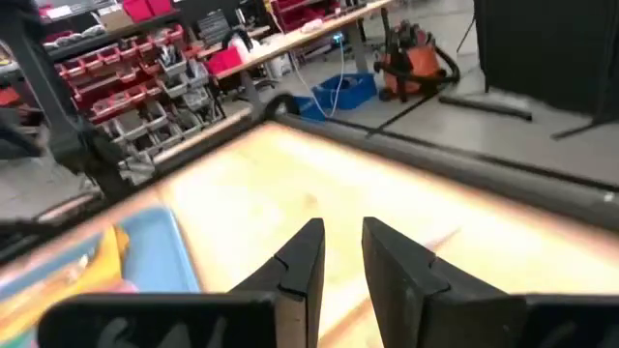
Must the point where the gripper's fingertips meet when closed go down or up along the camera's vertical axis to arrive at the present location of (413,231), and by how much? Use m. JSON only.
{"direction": "down", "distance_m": 0.040}

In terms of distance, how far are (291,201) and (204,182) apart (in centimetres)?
22.7

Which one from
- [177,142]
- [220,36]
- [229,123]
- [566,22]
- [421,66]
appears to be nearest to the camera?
[229,123]

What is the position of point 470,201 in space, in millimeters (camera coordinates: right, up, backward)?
(171, -28, -333)

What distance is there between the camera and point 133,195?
642mm

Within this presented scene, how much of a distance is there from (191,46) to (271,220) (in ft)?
6.723

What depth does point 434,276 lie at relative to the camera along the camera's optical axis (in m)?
0.064

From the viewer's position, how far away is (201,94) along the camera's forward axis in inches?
85.66

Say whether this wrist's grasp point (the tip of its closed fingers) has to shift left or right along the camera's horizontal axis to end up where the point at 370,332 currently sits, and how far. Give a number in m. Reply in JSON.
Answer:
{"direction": "right", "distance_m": 0.038}

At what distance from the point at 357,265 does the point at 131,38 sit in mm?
2202

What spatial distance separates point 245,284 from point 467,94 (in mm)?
2724

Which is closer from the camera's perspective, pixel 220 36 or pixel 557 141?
pixel 557 141

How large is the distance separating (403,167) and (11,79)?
8.748 ft

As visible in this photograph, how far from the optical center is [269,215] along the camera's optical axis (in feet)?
1.417

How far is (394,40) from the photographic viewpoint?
2.493m

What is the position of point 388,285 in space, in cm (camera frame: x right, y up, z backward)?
(1.9, -2.8, -7.8)

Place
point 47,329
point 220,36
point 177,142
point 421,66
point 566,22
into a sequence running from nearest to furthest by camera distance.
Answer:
point 47,329 < point 566,22 < point 177,142 < point 421,66 < point 220,36

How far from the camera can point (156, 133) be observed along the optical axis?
2.142m

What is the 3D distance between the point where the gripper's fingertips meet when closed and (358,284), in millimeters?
203

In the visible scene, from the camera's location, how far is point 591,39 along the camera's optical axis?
59.86 inches

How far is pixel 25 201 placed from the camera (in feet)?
10.521

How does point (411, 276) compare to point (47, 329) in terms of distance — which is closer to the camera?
point (47, 329)

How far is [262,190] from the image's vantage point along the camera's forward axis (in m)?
0.494

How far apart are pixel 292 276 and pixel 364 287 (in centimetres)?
24.4

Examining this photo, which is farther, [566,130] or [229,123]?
[566,130]

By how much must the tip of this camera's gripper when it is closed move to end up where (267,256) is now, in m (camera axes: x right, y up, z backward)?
(-0.061, -0.076, -0.255)

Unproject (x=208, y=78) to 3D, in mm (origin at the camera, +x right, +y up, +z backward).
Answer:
(-697, 658, -2122)
